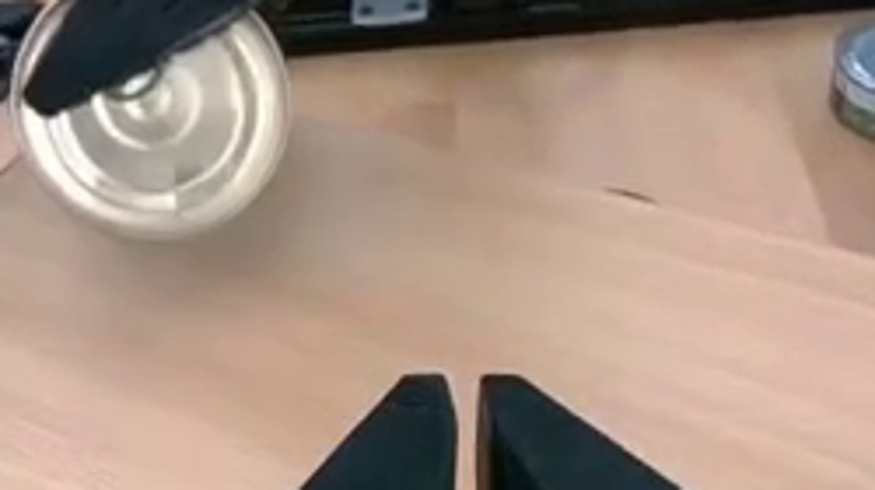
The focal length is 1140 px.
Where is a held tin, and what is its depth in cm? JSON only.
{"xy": [159, 124], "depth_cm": 37.0}
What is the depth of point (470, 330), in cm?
35.9
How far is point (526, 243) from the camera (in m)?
0.384
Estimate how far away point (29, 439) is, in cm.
35.3
